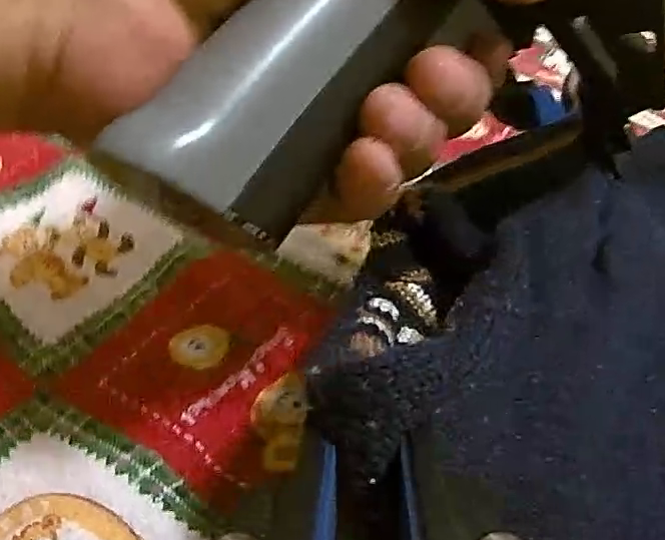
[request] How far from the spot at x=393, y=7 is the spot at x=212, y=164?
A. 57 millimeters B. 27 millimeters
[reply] A
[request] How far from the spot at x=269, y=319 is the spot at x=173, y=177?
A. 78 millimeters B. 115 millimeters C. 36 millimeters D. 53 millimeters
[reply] B
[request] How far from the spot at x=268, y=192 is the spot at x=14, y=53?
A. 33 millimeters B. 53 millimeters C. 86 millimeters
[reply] B
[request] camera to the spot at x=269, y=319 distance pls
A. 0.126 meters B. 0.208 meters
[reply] B
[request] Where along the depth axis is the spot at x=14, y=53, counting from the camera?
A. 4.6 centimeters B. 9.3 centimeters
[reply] B
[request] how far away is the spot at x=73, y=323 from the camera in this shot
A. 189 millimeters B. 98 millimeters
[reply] A
